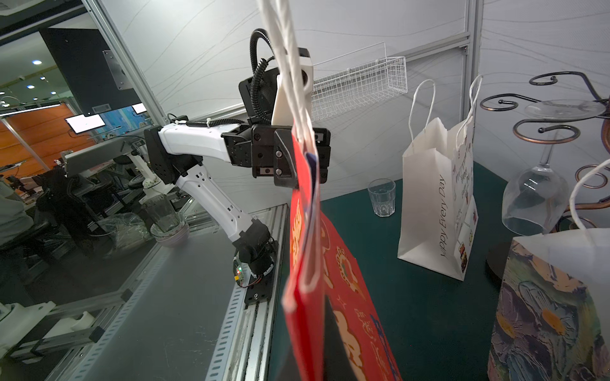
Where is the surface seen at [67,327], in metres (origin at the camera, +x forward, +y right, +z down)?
(0.615, -0.702, 0.379)

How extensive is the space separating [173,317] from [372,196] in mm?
640

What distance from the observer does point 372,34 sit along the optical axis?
2.118 feet

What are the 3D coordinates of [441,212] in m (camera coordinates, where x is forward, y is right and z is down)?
(0.432, 0.258, 0.050)

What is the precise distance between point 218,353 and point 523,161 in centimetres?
91.8

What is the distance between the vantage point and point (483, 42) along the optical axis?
25.24 inches

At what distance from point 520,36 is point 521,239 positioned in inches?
23.49

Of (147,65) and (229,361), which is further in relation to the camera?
(147,65)

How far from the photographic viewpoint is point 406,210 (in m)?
0.469

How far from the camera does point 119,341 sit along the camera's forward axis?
0.550 metres

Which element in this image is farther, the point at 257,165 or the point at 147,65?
the point at 147,65

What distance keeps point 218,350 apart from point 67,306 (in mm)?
604

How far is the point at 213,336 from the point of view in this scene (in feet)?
1.641

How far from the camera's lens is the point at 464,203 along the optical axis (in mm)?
460

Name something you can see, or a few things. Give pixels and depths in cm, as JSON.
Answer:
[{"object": "bag", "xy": [307, 264], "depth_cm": 6.8}]

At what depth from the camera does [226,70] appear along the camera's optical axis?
2.201 ft

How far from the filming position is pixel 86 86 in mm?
667

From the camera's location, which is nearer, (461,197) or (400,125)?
(461,197)
